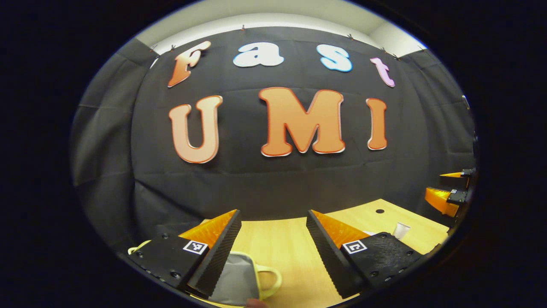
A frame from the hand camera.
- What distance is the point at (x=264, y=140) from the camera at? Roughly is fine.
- 55 cm.
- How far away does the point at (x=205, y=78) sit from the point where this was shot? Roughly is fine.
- 48 cm.
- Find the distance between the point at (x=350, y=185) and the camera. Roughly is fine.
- 63 cm.
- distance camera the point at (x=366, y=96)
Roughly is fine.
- 53 cm.
